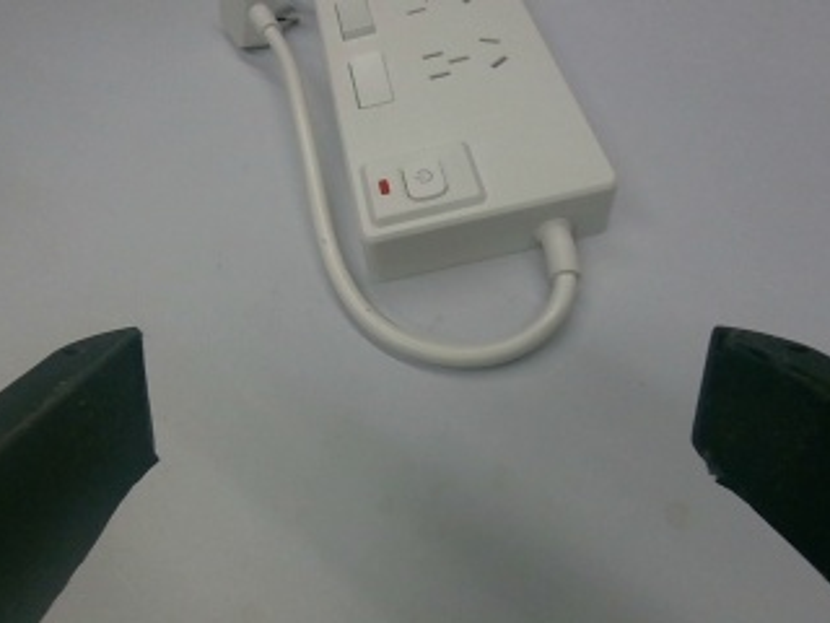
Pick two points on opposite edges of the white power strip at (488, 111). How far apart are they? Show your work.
Actual size ≈ 8.4 cm
Edge pixels: (342, 142), (571, 94)
Size in the image = √((571 - 342)² + (142 - 94)²) = 234 px
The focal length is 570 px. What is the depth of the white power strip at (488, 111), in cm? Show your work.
Distance = focal length · actual size / size in the image = 570 · 8.4 / 234 = 20.5 cm
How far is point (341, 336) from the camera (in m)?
0.196
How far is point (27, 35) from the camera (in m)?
0.330
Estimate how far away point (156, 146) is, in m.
0.262
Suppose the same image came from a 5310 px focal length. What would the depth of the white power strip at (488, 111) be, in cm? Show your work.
Distance = focal length · actual size / size in the image = 5310 · 8.4 / 234 = 190.6 cm
